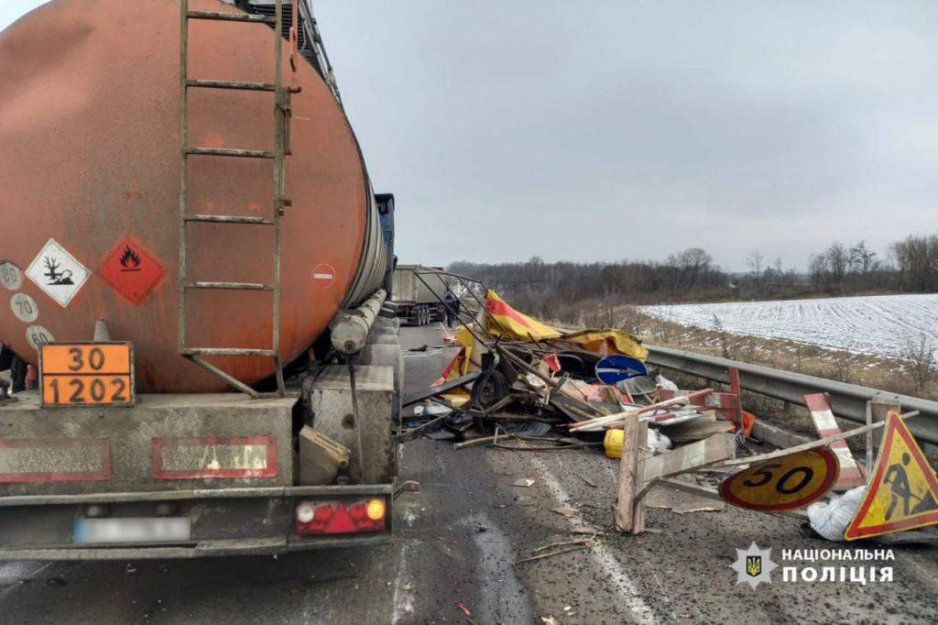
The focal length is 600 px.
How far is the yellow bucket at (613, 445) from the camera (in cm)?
616.0
